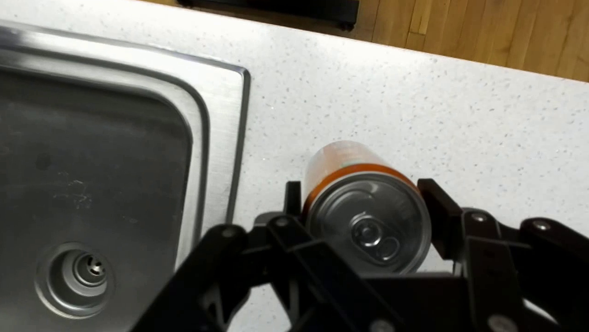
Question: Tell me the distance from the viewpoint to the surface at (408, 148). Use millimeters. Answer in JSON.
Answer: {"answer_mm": 339}

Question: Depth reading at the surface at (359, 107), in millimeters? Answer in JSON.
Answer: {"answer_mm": 334}

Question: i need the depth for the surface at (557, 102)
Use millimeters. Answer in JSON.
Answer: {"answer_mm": 335}

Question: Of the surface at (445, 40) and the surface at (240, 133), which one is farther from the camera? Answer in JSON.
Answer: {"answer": "surface at (445, 40)"}

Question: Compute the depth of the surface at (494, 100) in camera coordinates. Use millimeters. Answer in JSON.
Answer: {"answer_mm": 334}

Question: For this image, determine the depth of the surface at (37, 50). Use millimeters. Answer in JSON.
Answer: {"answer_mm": 323}

